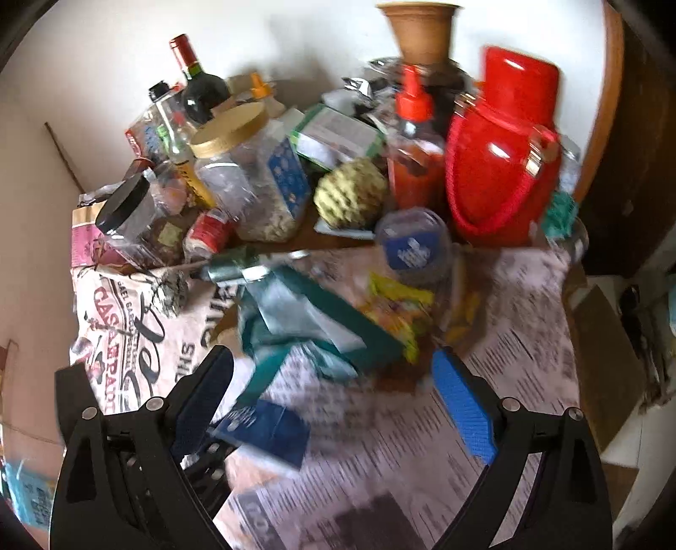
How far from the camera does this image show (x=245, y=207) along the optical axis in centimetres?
26.2

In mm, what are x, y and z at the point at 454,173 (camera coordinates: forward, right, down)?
(181, 101, -86)

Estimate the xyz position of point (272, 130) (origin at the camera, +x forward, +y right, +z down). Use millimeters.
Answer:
(221, -57, -146)

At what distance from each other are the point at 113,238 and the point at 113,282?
112 millimetres

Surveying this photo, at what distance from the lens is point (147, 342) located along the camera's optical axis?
263 mm

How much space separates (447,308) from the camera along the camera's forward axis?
19.8cm

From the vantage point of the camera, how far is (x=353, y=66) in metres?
0.375

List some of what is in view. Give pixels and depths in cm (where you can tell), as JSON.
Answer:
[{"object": "sauce bottle", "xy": [416, 157], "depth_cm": 19.6}, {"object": "red flask", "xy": [503, 152], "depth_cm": 13.2}, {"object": "jar", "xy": [254, 178], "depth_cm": 23.1}, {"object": "dark door", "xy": [634, 127]}, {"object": "cup", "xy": [262, 427], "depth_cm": 13.7}]

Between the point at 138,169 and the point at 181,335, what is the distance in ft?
1.371

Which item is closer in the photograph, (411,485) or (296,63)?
(411,485)

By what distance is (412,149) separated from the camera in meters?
0.196

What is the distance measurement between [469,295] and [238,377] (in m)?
0.215

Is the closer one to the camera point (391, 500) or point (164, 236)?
point (391, 500)

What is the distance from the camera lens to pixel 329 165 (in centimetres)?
30.6

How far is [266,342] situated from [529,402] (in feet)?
0.657

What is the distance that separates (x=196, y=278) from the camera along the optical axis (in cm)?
27.5

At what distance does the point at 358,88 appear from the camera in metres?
0.380
